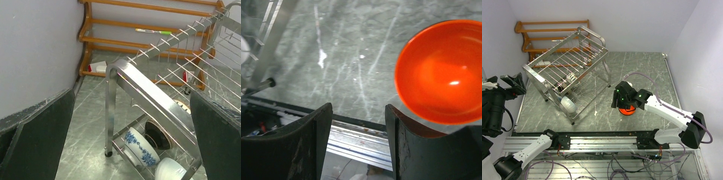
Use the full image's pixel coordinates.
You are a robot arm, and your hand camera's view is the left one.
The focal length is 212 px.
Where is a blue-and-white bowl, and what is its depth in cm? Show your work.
Position in the image: (142, 148)
Edge pixels: (125, 135), (151, 165)
Span in pixels = √((151 - 125)² + (165 - 135)²) = 40 px
Physical span ≈ 9.8 cm
Depth = focal length · physical span / span in pixels = 212 · 9.8 / 40 = 51.9 cm
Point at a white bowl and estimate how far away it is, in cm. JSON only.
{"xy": [174, 175], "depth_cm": 47.8}
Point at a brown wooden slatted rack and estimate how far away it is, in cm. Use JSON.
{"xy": [139, 33], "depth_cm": 87.3}
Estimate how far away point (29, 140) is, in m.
0.09
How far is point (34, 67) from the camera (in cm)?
49.0
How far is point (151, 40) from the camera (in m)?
0.89
